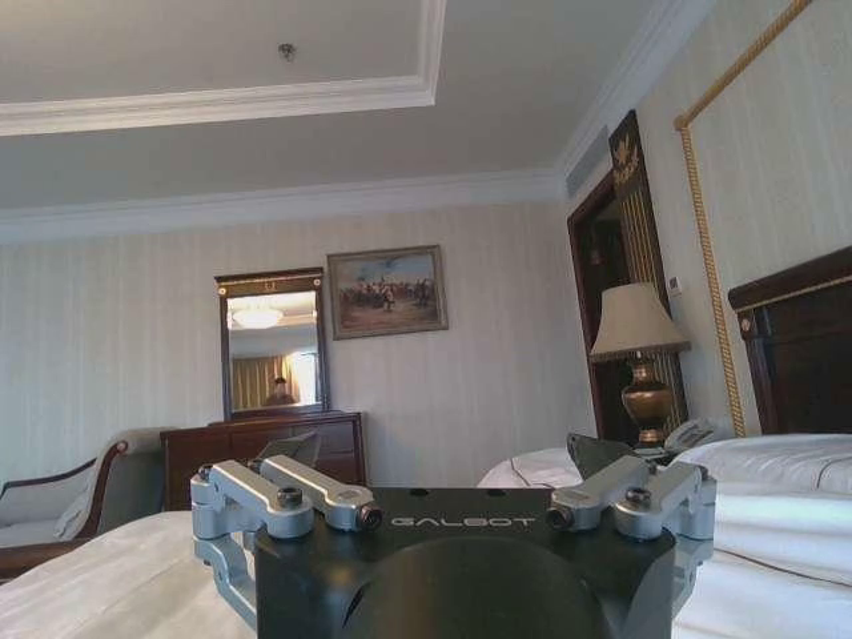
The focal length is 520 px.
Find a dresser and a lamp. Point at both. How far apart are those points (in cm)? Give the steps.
Dresser: at (237, 439), depth ≈ 285.1 cm
Lamp: at (637, 329), depth ≈ 213.4 cm
Difference across the image ≈ 198.6 cm
Depth difference = 285.1 − 213.4 = 71.7 cm
Total distance = √(difference across the image² + depth difference²) = √(198.6² + 71.7²) = 211.1 cm
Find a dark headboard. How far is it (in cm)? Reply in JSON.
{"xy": [794, 313], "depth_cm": 157.4}
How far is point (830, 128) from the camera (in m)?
1.441
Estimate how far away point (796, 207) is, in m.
1.580
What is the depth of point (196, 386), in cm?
329.6
